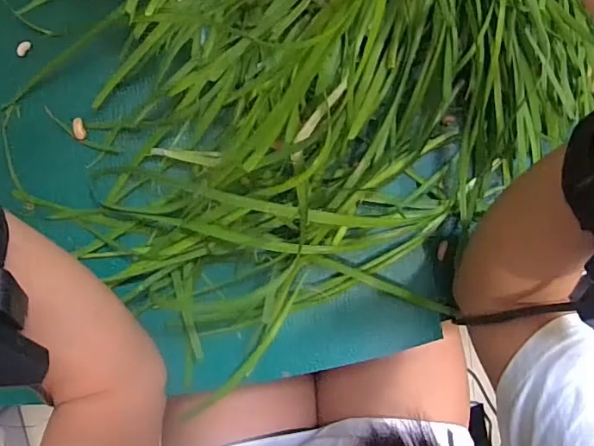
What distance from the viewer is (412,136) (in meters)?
0.335

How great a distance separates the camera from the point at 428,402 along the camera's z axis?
1.598 ft

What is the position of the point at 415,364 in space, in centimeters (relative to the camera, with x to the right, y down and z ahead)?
(11.9, 14.0, 49.9)

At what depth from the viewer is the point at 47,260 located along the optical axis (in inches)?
9.43

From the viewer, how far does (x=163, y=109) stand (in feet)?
1.073

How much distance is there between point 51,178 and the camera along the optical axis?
0.337 m

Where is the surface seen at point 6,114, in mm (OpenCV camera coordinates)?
(-206, -74, 331)

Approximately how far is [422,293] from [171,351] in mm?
177

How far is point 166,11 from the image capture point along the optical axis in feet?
1.031

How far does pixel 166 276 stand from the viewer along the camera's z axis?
338 millimetres

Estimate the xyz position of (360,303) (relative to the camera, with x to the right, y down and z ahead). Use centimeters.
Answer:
(4.5, 5.6, 36.4)

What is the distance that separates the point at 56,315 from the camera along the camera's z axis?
9.56 inches

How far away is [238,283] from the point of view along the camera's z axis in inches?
13.51
